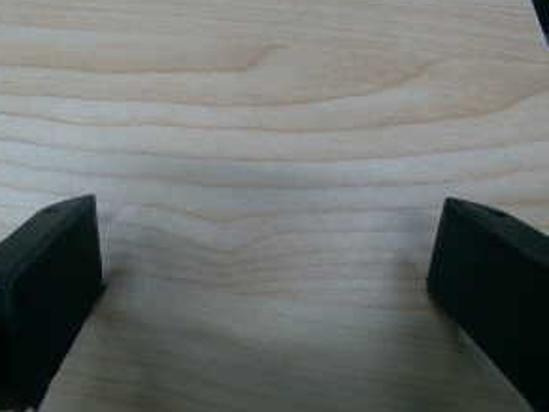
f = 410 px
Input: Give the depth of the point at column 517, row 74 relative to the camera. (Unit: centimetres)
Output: 14.4 centimetres
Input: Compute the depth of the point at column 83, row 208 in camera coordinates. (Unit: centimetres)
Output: 8.0 centimetres
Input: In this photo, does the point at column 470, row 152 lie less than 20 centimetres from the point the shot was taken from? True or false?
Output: True
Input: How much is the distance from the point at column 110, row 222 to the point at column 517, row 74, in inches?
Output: 5.4 inches
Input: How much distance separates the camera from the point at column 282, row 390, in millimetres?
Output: 92 millimetres
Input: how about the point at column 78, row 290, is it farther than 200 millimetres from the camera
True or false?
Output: False
